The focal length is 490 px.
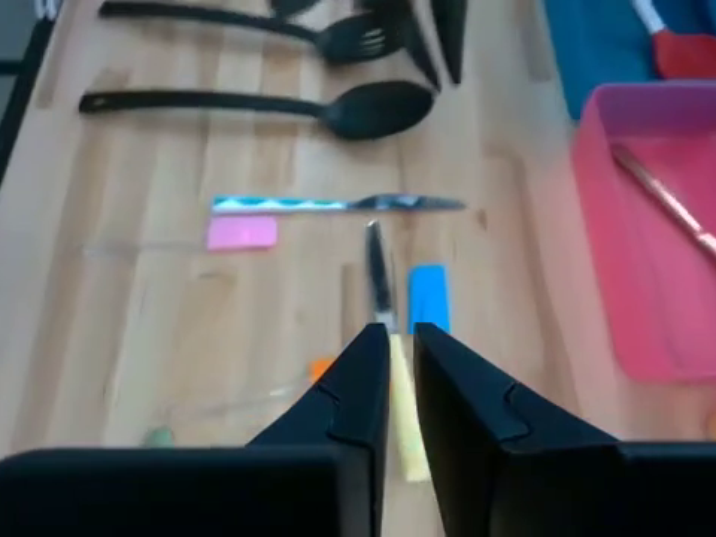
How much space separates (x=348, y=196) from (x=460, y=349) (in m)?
0.367

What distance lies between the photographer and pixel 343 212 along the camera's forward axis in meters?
0.439

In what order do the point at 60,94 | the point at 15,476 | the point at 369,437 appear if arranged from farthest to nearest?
the point at 60,94
the point at 369,437
the point at 15,476

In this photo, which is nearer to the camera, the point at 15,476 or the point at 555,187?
the point at 15,476

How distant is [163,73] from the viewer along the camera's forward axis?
0.503 m

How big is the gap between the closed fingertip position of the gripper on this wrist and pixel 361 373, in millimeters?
32

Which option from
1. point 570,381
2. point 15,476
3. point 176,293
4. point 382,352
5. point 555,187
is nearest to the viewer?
point 15,476

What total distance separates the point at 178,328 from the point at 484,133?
1.100 ft

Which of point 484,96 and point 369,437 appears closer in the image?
point 369,437

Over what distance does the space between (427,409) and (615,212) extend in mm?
349

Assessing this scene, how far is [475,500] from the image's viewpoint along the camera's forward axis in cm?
7.0

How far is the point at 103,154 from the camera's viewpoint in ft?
1.517

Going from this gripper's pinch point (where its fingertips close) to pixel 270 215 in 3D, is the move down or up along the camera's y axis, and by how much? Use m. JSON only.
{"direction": "up", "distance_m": 0.065}

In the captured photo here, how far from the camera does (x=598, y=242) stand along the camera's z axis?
0.408 m

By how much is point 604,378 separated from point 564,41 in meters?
0.337

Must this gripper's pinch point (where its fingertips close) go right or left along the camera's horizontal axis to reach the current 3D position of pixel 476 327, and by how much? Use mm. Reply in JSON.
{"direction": "right", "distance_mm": 86}

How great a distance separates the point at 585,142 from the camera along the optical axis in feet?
1.404

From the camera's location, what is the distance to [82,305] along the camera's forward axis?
403 millimetres

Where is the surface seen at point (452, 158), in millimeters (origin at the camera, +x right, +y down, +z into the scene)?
(91, -105, 463)

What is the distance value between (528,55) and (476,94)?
83 millimetres

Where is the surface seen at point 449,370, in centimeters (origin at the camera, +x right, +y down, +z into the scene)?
(1.5, 1.7, 8.1)

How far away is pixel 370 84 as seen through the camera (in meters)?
0.468

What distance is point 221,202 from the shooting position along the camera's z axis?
434 millimetres

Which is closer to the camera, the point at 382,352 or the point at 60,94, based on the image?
the point at 382,352

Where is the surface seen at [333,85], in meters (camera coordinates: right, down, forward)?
(-0.025, -0.188, 0.498)

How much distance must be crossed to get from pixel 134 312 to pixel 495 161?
35.1cm

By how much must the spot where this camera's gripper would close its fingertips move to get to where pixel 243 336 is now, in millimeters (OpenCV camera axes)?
(-104, 37, 286)
